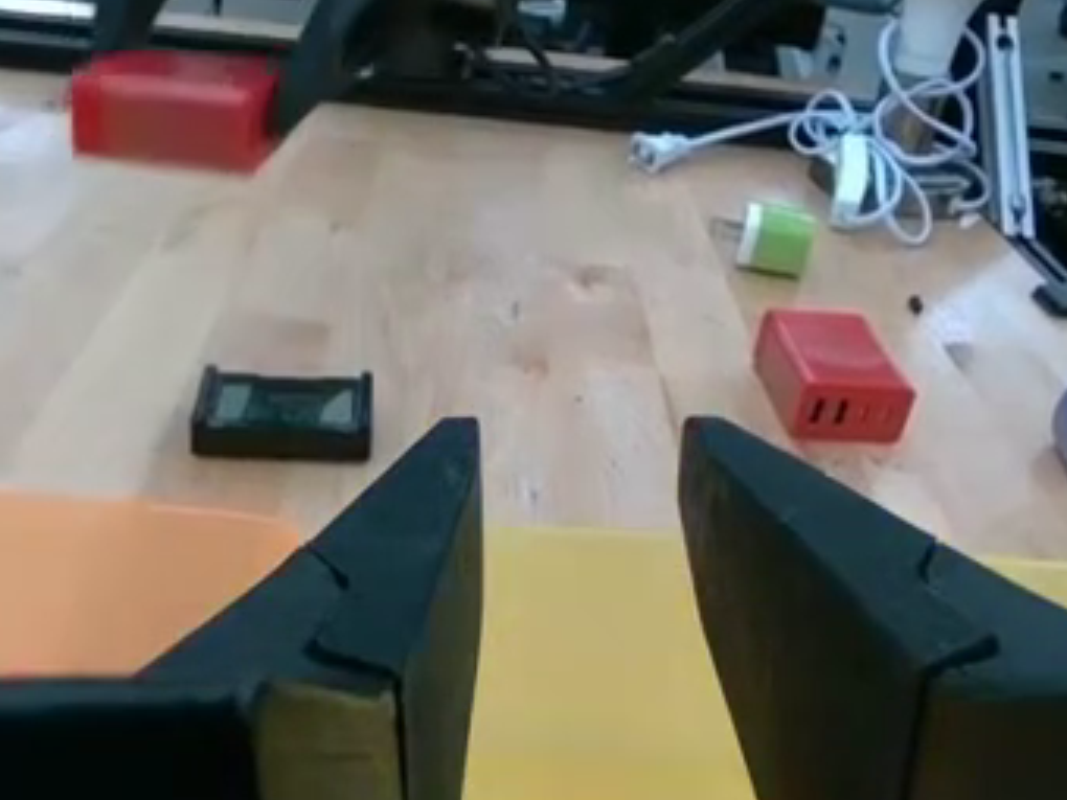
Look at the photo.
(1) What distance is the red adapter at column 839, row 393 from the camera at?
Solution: 38.9 centimeters.
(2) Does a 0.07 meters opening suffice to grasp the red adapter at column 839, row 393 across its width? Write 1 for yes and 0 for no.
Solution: 1
